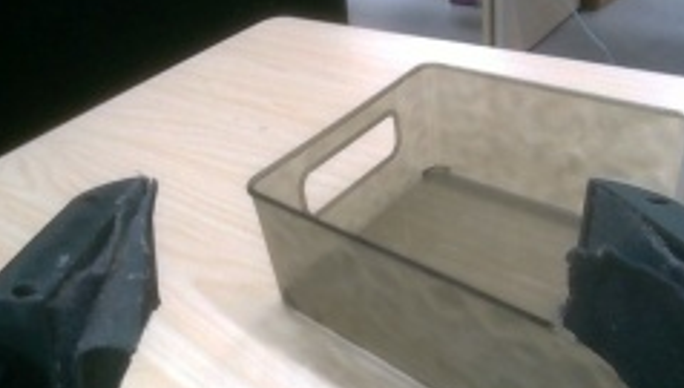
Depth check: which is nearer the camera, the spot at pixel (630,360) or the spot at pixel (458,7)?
The spot at pixel (630,360).
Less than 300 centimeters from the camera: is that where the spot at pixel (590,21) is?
Yep.
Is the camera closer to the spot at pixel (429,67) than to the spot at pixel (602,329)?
Nope.
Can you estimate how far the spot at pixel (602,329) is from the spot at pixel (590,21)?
Around 206.7 centimeters.
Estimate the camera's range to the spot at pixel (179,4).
Around 144.9 centimeters.
